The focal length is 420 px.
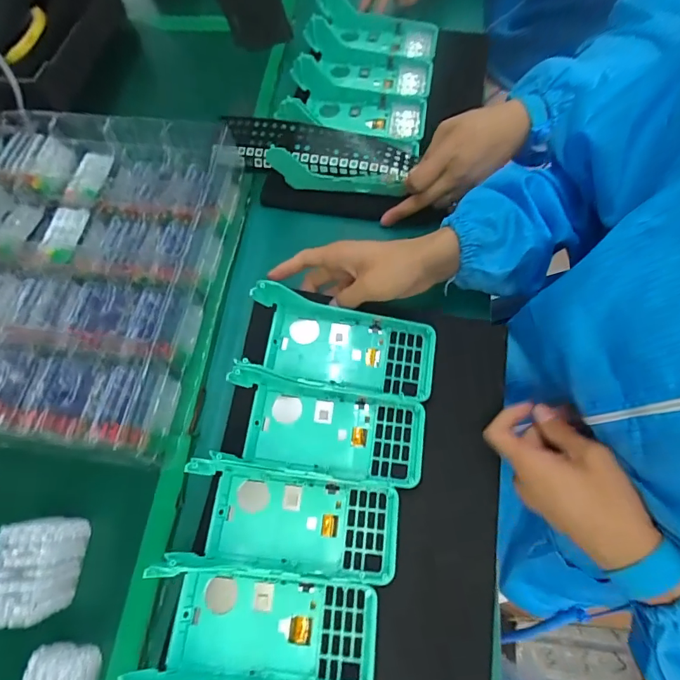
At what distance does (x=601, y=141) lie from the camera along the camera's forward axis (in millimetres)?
327

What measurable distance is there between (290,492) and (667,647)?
0.28 m

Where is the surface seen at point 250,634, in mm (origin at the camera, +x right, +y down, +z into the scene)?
(-69, 229, 326)

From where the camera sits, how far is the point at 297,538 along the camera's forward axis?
1.146 feet

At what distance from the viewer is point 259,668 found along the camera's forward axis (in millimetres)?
316

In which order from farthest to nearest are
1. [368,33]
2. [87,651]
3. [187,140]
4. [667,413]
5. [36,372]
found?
1. [368,33]
2. [187,140]
3. [36,372]
4. [87,651]
5. [667,413]

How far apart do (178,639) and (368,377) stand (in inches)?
10.13

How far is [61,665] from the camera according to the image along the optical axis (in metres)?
0.29

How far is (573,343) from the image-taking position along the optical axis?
0.32 meters

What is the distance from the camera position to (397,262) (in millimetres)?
366

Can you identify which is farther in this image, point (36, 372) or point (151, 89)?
point (151, 89)

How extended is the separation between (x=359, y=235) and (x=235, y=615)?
39.7cm

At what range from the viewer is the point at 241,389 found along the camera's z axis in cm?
37.4

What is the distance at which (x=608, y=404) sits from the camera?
1.014ft

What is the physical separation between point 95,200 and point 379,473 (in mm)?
395

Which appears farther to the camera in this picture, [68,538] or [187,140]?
[187,140]

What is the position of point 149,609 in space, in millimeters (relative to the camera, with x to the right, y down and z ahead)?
(-156, 221, 343)

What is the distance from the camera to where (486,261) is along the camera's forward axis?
1.264 feet

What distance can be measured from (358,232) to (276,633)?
0.40 metres

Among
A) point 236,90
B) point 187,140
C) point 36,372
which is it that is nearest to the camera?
point 36,372

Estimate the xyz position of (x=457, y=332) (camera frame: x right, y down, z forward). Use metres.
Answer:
(0.112, -0.008, 0.399)

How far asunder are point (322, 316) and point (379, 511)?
183 mm

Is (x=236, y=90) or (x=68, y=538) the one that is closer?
(x=68, y=538)
